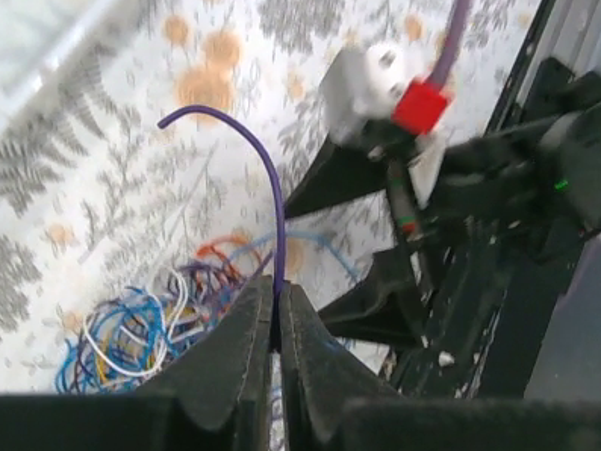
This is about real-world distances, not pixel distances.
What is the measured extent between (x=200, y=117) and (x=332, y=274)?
0.16 metres

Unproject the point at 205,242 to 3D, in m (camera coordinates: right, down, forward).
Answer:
(-0.072, 0.013, 0.448)

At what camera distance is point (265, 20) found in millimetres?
493

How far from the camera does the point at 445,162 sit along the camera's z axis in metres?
0.32

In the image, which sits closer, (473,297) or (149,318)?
(149,318)

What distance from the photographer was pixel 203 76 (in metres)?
0.47

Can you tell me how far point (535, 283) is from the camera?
0.56 m

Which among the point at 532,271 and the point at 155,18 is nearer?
the point at 155,18

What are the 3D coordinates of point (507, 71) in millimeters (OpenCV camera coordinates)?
(203, -151, 586)

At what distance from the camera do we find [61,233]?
16.13 inches

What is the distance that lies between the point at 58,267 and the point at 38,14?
18.4 centimetres

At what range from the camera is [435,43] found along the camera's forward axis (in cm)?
55.7

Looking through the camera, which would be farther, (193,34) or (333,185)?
(193,34)

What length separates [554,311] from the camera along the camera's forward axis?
1.859 feet

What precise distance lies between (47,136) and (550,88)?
0.47 m

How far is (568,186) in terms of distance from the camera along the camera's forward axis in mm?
246
